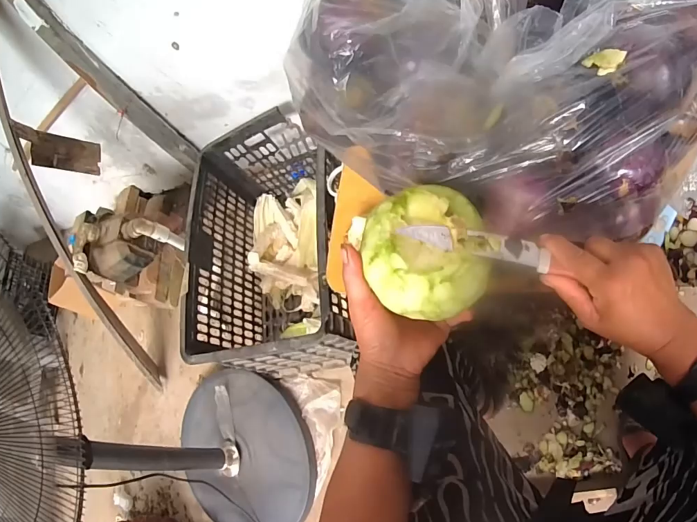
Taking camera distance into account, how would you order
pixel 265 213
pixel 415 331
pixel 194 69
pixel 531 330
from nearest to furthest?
pixel 415 331
pixel 531 330
pixel 194 69
pixel 265 213

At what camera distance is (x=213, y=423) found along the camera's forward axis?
89.8 cm

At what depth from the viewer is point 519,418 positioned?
0.705 meters

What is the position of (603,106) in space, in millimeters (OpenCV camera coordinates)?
(196, -130, 283)

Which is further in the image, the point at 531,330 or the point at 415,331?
the point at 531,330

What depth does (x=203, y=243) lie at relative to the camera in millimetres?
867

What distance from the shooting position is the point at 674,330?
0.244m

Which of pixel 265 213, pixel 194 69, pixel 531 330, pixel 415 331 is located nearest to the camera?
pixel 415 331

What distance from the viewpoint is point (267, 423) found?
2.905 feet

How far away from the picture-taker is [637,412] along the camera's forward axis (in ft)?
0.906

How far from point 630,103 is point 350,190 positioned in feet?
1.425

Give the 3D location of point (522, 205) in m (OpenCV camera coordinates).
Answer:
(0.160, -0.053, 0.370)

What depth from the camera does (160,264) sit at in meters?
1.120

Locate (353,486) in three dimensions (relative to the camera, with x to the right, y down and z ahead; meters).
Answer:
(-0.009, 0.184, 0.321)

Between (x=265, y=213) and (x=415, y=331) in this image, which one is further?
(x=265, y=213)

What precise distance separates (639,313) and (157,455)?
0.849 metres

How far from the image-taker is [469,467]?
1.203 feet

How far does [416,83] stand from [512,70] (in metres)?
0.090

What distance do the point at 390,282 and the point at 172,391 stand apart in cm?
100.0

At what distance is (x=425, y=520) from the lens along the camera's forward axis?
360 mm

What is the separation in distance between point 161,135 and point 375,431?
0.989 m

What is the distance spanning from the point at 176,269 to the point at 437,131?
1.007m

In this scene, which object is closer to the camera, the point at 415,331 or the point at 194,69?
the point at 415,331
